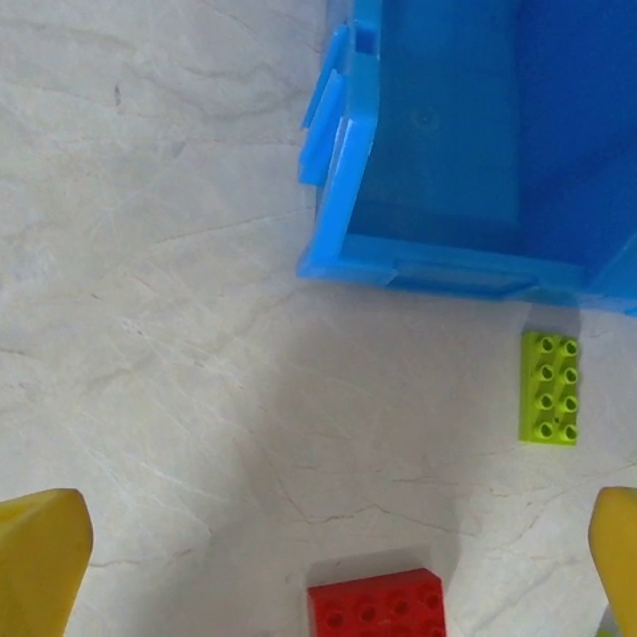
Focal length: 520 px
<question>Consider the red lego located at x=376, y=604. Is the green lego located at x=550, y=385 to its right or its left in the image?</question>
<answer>right</answer>
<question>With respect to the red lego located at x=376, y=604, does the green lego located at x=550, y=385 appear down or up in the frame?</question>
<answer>up</answer>
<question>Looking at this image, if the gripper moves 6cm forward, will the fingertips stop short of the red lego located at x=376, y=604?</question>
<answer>Yes.</answer>
